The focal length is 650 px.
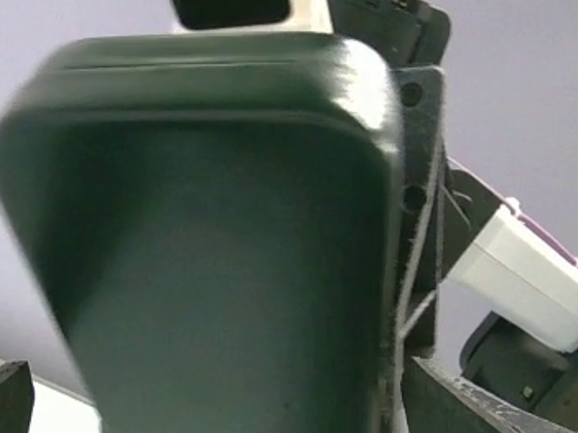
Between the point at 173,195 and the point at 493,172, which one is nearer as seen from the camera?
the point at 173,195

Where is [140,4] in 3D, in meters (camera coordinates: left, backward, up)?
(0.182, -0.794, 0.257)

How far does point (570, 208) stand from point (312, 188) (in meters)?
0.794

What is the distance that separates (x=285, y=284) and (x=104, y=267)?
3.3 centimetres

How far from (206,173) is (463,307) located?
0.773m

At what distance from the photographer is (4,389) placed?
121 millimetres

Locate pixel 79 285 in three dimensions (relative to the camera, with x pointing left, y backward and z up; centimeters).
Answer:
(3.9, -11.7, -1.3)

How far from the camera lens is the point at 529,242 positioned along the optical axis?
418mm

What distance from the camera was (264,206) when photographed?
10.1 centimetres

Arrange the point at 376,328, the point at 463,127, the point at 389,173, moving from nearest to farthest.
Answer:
the point at 389,173 < the point at 376,328 < the point at 463,127

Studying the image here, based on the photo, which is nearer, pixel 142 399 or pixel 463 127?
pixel 142 399

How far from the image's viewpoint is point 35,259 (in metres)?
0.113

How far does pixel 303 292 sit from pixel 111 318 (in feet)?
0.129

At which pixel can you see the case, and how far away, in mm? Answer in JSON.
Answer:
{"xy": [216, 290], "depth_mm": 114}

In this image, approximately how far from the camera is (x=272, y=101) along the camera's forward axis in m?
0.093

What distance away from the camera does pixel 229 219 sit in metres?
0.103

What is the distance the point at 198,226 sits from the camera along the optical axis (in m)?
0.105

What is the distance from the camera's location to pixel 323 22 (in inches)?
9.91
